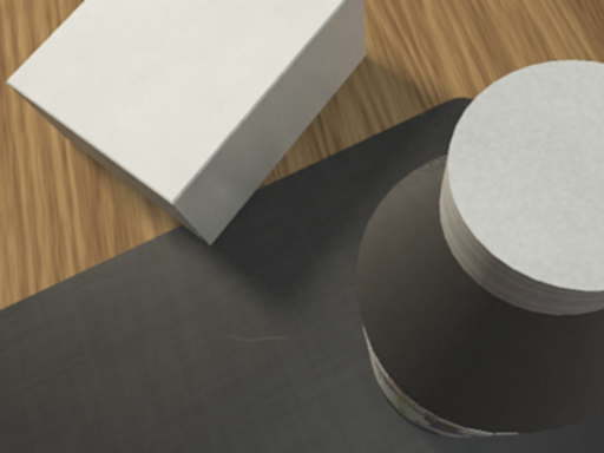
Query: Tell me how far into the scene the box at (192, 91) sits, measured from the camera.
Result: 0.220 m
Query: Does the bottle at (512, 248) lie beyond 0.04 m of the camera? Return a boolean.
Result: true
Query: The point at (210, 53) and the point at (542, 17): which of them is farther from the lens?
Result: the point at (542, 17)
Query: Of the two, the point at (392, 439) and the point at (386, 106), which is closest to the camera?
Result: the point at (392, 439)
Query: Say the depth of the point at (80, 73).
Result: 0.231 m
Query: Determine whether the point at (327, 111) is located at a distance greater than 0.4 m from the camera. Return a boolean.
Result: false
